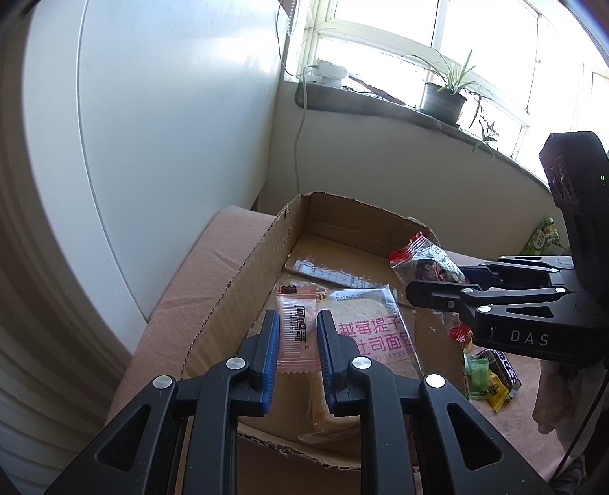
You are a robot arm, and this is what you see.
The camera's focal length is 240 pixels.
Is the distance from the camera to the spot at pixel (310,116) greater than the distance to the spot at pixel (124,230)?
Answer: yep
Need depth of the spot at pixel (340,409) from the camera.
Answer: I'd estimate 6.2 cm.
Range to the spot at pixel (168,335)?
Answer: The spot at pixel (168,335) sits about 17.7 cm away.
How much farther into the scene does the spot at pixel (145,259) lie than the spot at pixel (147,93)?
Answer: by 5.5 cm
